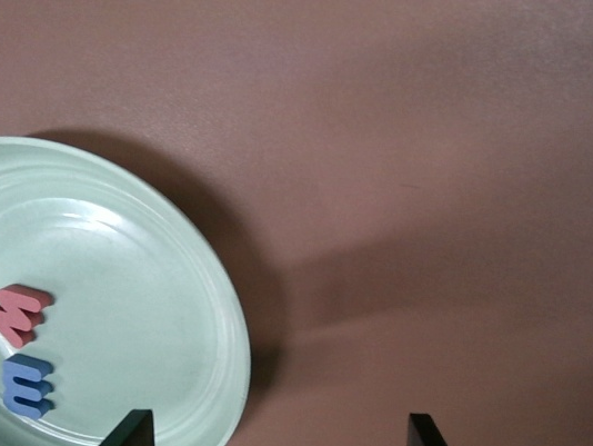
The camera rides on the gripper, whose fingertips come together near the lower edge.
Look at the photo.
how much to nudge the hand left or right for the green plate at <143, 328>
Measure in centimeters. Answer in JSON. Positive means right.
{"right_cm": -7.9}
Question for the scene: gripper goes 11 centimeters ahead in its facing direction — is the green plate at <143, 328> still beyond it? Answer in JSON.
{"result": false}
